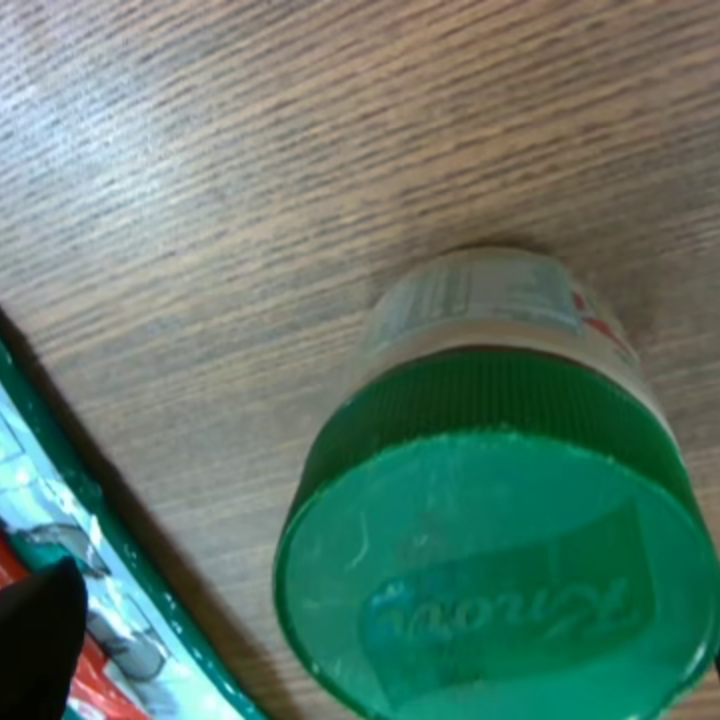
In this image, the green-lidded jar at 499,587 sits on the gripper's right.
